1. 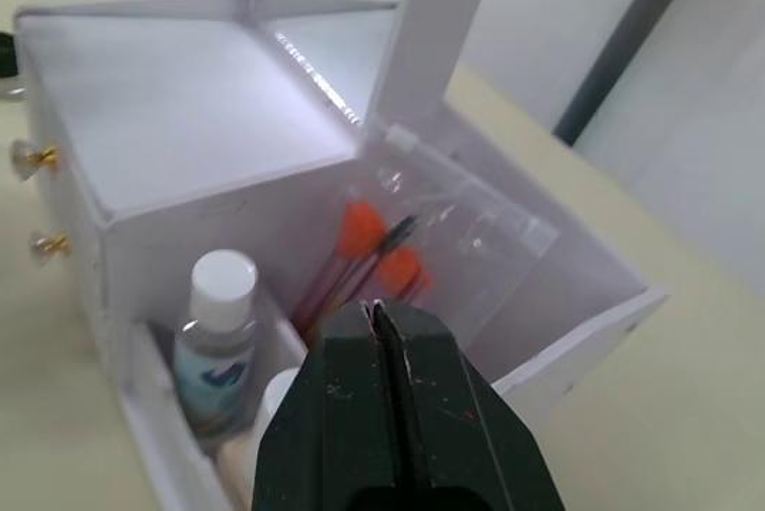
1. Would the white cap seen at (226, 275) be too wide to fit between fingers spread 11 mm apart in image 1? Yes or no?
yes
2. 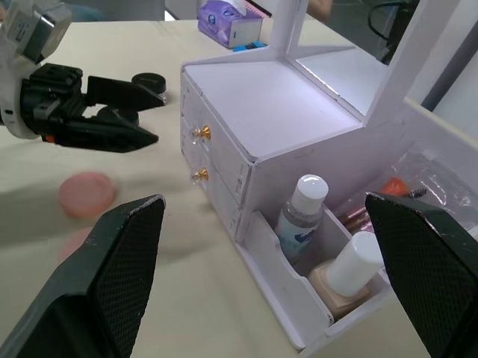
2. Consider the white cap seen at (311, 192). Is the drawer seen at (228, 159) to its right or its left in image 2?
left
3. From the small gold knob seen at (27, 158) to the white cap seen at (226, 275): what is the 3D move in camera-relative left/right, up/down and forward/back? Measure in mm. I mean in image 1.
right 105 mm, then down 54 mm, then back 62 mm
